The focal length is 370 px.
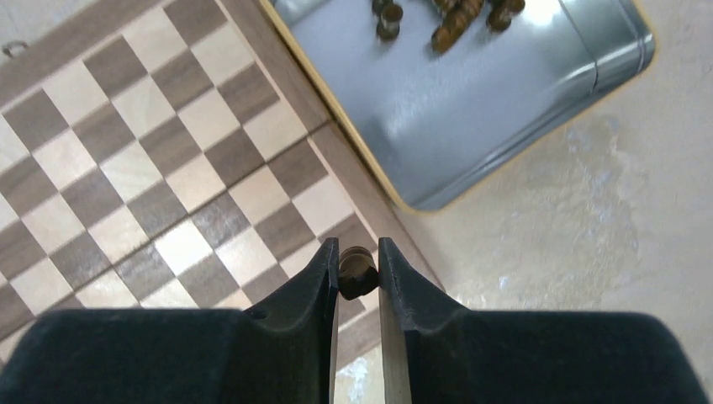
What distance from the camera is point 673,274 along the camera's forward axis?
0.933 ft

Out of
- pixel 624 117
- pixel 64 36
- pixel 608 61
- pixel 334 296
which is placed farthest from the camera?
pixel 624 117

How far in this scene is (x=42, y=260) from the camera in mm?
236

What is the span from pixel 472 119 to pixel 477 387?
0.842 feet

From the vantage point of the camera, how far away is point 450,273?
0.28 m

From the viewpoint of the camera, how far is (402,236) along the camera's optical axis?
246 millimetres

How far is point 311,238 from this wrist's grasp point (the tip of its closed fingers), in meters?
0.10

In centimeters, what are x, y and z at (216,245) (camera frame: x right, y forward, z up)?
(-9.7, 24.1, -2.5)

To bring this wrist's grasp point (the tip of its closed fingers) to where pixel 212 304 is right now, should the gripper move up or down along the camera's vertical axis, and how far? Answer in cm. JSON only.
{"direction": "down", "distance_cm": 4.9}

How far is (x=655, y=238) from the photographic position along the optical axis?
0.923ft

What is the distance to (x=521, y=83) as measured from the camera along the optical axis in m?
0.26

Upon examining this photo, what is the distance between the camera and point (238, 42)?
233 millimetres

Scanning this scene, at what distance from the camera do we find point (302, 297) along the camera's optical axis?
0.09 m

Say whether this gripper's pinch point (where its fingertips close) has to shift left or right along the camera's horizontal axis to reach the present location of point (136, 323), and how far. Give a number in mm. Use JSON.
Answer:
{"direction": "left", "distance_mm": 19}

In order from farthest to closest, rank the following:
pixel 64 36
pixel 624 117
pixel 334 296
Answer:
1. pixel 624 117
2. pixel 64 36
3. pixel 334 296

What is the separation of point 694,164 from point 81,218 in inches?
17.48

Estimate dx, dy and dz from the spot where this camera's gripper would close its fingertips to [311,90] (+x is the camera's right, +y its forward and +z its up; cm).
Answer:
(-3.2, 8.7, 9.1)

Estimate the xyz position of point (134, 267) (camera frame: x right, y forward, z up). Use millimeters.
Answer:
(-151, 239, -39)

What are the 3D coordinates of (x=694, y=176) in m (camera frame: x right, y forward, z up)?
(0.256, 0.279, 0.025)

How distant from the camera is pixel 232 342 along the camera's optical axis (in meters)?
0.03

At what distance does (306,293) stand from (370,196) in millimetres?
158

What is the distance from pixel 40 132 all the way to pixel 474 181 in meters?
0.28

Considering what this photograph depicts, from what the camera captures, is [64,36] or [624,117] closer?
[64,36]

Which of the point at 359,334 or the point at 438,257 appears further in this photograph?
the point at 438,257

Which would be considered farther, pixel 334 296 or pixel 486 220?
pixel 486 220

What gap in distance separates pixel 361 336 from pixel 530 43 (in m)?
0.24

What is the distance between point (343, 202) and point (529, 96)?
0.16m
